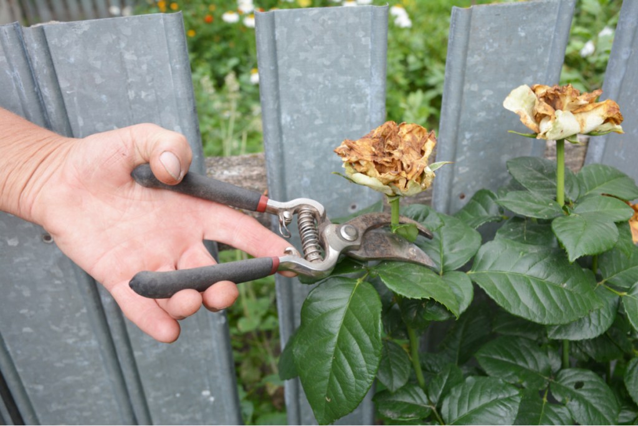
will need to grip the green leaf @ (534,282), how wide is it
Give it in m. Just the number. 0.05
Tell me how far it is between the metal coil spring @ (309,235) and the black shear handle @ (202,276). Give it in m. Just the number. 0.08
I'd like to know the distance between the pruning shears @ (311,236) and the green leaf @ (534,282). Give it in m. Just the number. 0.15
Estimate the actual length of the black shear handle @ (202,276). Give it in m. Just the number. 0.09
